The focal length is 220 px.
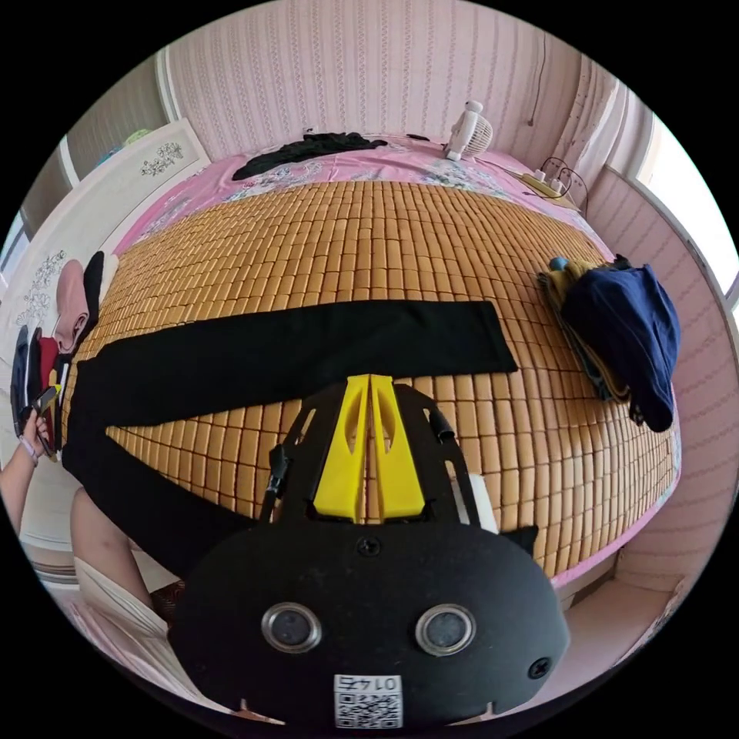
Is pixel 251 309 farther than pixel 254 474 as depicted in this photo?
Yes

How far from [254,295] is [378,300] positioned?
25.1cm

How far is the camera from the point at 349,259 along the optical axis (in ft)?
1.334

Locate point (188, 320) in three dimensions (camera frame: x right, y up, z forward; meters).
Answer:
(-0.403, 0.125, 0.366)

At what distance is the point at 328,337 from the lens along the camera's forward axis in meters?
0.324

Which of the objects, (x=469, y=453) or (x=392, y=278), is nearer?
(x=469, y=453)

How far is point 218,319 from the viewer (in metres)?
0.352

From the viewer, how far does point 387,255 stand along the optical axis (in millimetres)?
410

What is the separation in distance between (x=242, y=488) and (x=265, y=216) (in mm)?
704

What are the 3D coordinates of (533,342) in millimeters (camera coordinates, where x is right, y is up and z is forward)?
(301, 64, 332)

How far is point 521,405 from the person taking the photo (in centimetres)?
28.9

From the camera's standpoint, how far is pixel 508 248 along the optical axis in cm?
43.7

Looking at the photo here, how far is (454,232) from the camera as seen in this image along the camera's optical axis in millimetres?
451

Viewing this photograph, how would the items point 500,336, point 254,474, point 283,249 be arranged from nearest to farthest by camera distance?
point 254,474 → point 500,336 → point 283,249

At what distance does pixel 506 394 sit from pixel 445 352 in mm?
119

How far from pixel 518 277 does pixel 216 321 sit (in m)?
0.650

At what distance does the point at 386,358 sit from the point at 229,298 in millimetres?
360

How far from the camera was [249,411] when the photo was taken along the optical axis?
29.5cm

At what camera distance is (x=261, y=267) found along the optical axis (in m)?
0.415

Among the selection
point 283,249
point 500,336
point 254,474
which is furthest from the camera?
point 283,249

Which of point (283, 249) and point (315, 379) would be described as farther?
point (283, 249)

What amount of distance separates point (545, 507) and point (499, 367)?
239 mm

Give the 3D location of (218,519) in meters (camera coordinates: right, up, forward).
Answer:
(-0.220, -0.204, 0.222)
